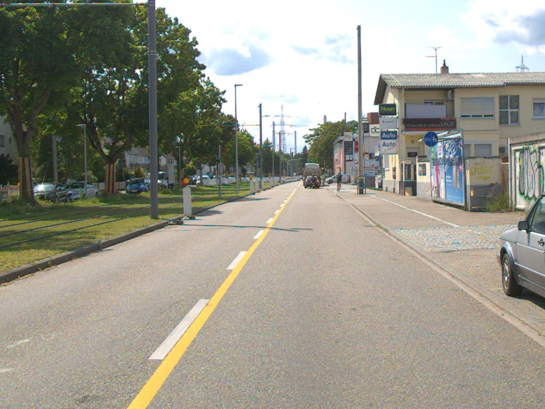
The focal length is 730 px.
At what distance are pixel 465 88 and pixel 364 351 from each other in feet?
151

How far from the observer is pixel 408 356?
20.8 feet

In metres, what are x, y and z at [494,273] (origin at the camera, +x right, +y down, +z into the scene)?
(3.48, 1.03, 11.32)

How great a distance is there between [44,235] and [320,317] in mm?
14854

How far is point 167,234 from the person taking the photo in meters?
20.6

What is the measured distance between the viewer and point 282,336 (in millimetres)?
7138

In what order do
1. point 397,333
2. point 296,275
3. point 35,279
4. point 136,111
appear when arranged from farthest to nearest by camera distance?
point 136,111 > point 35,279 > point 296,275 > point 397,333

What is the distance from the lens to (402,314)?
8.22 metres

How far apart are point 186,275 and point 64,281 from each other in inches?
78.5

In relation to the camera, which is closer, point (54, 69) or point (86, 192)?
point (54, 69)

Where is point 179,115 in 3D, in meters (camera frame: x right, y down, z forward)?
(-8.90, -8.11, 71.14)

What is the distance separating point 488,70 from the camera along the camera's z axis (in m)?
54.3

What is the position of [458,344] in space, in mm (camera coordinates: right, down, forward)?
(1731, 1250, 6747)

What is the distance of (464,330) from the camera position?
7.34 m

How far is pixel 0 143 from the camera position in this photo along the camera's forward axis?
70705 mm

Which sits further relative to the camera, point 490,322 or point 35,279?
point 35,279

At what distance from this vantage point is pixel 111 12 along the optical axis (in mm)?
38217

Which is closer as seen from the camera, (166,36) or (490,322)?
(490,322)

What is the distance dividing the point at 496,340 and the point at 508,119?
155ft

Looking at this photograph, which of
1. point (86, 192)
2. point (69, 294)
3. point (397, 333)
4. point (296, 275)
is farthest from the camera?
point (86, 192)

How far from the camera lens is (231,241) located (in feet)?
56.4

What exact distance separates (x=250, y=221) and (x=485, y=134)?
30.6m

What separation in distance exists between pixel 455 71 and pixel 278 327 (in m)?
49.9
